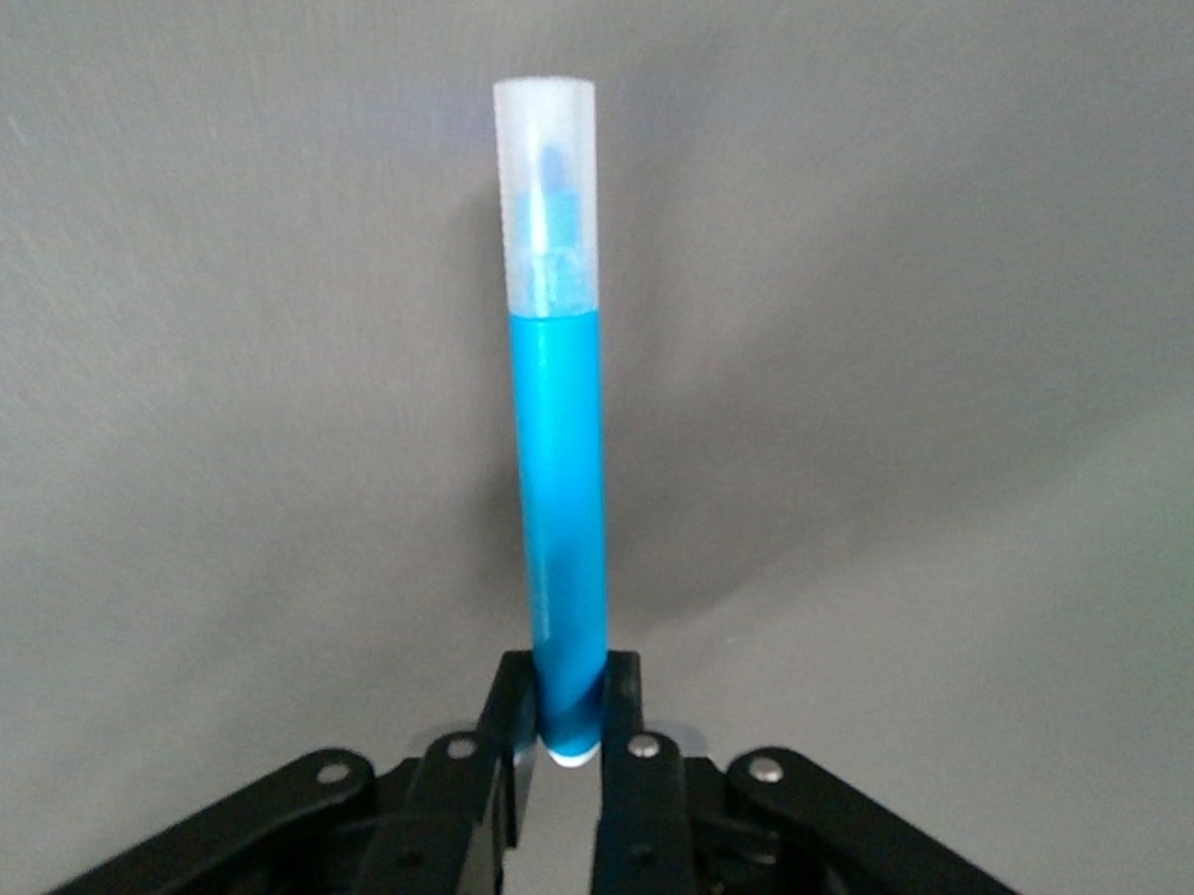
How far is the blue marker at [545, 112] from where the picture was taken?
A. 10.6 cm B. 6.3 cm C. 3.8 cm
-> A. 10.6 cm
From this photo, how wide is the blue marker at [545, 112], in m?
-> 0.014 m
